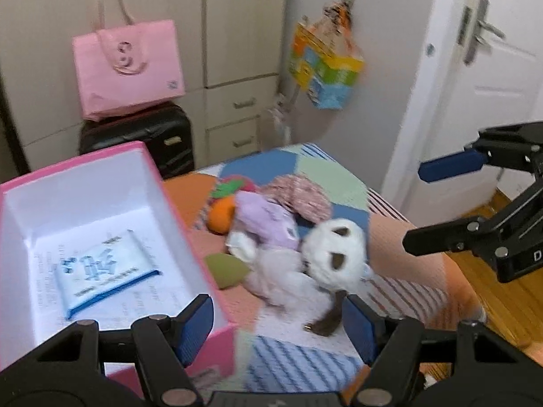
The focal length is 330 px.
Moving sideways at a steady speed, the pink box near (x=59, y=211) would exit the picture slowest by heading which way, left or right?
right
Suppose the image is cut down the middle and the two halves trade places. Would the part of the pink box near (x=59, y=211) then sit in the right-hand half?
yes
